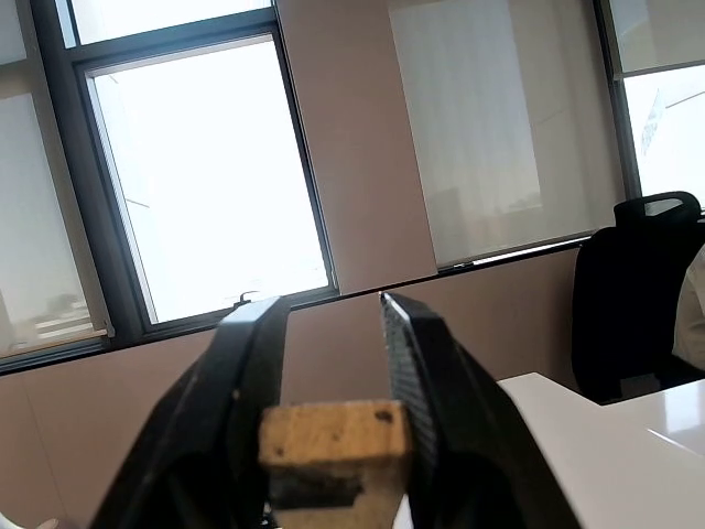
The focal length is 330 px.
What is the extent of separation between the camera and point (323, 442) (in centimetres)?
6.6

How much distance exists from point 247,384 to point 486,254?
1696 mm

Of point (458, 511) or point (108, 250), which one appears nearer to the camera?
point (458, 511)

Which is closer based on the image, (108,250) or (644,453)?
(644,453)

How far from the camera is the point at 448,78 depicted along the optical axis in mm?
1535

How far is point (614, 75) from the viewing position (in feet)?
5.16

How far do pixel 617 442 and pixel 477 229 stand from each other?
45.81 inches

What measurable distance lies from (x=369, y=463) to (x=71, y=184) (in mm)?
1848

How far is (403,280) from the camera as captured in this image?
1.48 metres

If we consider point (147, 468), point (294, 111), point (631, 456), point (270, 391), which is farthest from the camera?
point (294, 111)

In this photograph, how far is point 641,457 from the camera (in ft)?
1.71

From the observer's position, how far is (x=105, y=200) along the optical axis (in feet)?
4.70

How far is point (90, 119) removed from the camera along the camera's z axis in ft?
4.66

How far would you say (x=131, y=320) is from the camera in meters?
1.47

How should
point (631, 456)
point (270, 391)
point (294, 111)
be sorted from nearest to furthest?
point (270, 391) < point (631, 456) < point (294, 111)

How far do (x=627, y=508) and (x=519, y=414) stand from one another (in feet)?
1.90

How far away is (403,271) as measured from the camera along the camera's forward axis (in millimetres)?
1479

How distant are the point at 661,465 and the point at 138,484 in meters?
0.72

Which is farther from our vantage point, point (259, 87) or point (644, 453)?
point (259, 87)

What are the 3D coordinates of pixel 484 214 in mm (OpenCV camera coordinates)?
(660, -330, 1588)

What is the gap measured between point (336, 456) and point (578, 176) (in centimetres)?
198.6

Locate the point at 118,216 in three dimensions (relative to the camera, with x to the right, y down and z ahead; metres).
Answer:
(-0.987, -0.293, 1.464)

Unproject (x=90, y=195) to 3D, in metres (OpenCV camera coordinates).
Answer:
(-1.085, -0.377, 1.431)
